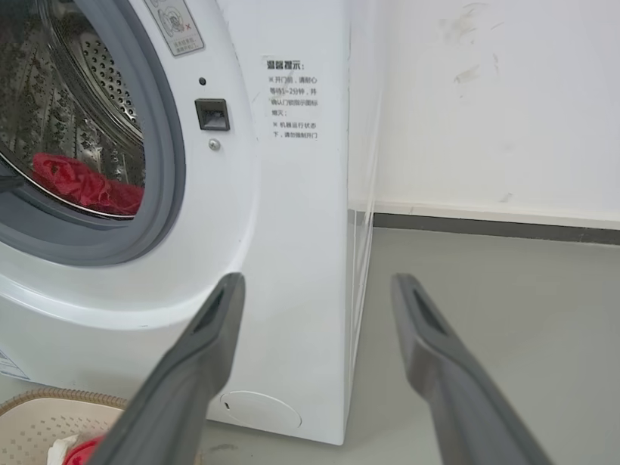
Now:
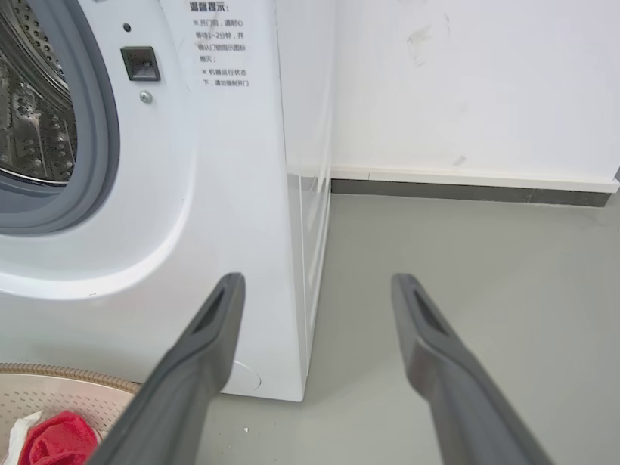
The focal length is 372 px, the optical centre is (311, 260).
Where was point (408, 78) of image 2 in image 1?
[455, 116]
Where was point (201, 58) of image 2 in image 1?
[273, 112]
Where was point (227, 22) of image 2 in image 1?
[301, 79]
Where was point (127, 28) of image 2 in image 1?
[202, 82]
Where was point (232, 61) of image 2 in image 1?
[303, 115]
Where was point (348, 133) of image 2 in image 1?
[391, 168]
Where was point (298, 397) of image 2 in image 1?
[338, 440]
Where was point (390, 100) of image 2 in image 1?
[436, 137]
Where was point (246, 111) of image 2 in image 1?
[313, 161]
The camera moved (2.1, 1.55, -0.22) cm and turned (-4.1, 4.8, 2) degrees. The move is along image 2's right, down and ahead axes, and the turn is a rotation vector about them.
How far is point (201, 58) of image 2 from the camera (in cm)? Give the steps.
In image 1: (273, 112)
Lens distortion: small
Corrected for the turn = (273, 112) rotated by (4.1, -4.8, -2) degrees = (234, 80)
Disparity in x = 234 - 201 = 33 px
Pixels from centre = 234 - 311 = -77 px
Depth = (focal length · move right - pixels from centre · move ahead) / disparity = (372 · 2.1 - (-77) · (-0.22)) / 33 = (781.2 - 16.94) / 33 = 764.26 / 33 = 23.2 cm
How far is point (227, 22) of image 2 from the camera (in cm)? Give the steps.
In image 1: (301, 79)
Lens distortion: small
Corrected for the turn = (301, 79) rotated by (4.1, -4.8, -2) degrees = (262, 45)
Disparity in x = 262 - 227 = 35 px
Pixels from centre = 262 - 311 = -49 px
Depth = (focal length · move right - pixels from centre · move ahead) / disparity = (372 · 2.1 - (-49) · (-0.22)) / 35 = (781.2 - 10.78) / 35 = 770.42 / 35 = 22.0 cm
